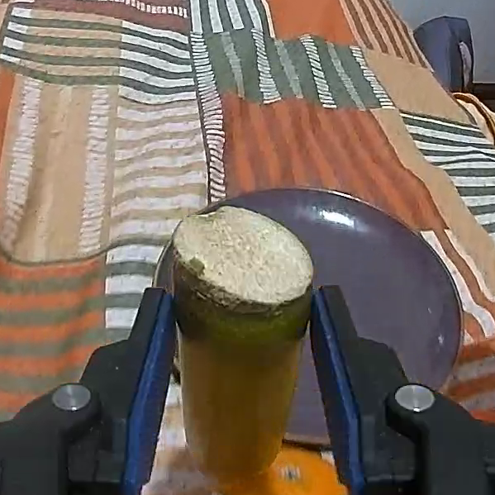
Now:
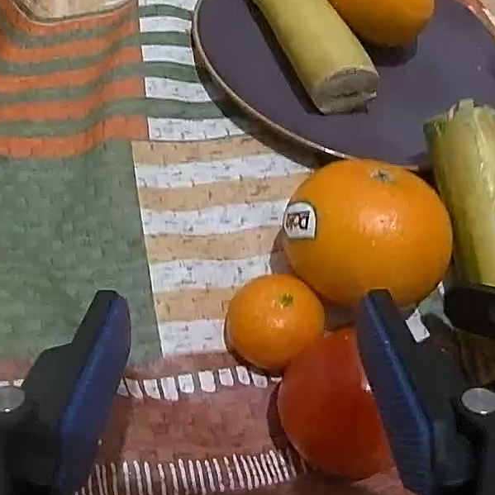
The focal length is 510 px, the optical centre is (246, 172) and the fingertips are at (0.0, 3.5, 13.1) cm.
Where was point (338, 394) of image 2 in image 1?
out of view
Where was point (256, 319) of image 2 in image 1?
out of view
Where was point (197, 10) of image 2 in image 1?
[159, 264]
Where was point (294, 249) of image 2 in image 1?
out of view
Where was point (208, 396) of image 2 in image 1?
out of view
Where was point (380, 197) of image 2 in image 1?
out of view
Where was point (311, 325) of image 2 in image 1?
out of view
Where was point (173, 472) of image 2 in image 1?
out of view
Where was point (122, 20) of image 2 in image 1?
[91, 276]
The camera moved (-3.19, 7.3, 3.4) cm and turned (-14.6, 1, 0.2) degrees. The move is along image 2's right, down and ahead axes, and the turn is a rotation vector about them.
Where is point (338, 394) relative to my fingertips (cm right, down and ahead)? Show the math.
Same point in image 1: out of view, so can't triangulate
Depth by eye ≈ 12.9 cm
Right of the camera ≈ 2.5 cm
Down from the camera ≈ 6.1 cm
From the fingertips = (right, down, depth) - fingertips = (2.5, 6.1, 12.9) - (0.0, 3.5, 13.1) = (2.5, 2.6, -0.2) cm
If I closed now, would that point be between the fingertips? no
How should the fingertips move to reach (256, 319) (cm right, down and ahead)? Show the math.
Same point in image 1: out of view, so can't triangulate
Depth by eye ≈ 16.0 cm
Right of the camera ≈ 0.3 cm
Down from the camera ≈ 4.8 cm
From the fingertips = (right, down, depth) - fingertips = (0.3, 4.8, 16.0) - (0.0, 3.5, 13.1) = (0.3, 1.3, 2.9) cm
If I closed now, would that point be between the fingertips? no
